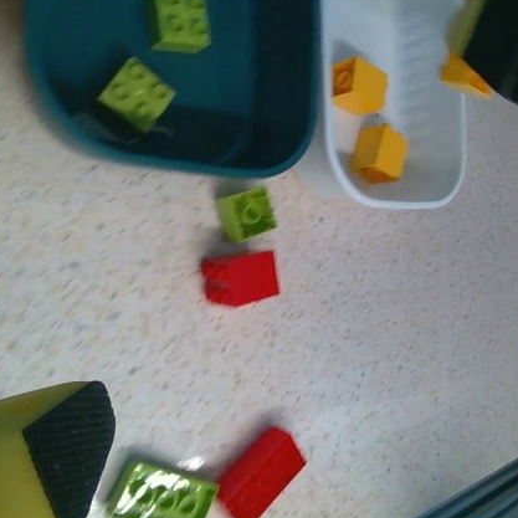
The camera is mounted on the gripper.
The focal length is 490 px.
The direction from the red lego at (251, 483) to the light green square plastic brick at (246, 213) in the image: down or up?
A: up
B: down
A
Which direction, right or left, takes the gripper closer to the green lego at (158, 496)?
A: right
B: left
B
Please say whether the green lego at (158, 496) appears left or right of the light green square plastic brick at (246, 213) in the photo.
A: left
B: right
A
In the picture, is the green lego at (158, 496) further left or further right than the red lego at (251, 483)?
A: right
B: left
B
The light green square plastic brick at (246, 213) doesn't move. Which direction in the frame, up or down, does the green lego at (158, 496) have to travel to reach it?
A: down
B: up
B
